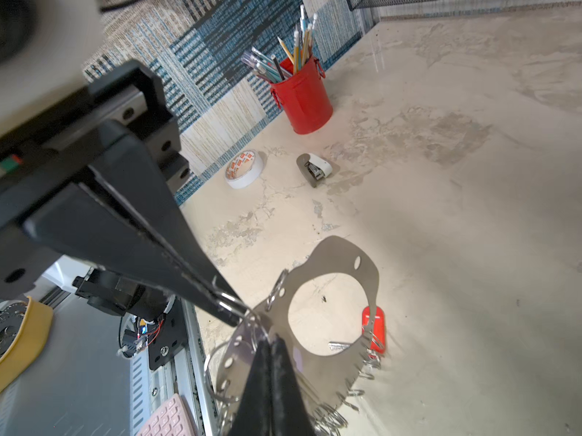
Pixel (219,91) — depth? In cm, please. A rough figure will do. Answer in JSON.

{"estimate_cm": 60}

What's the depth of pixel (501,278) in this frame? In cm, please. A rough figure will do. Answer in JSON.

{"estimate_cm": 25}

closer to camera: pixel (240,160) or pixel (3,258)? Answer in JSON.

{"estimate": "pixel (3,258)"}

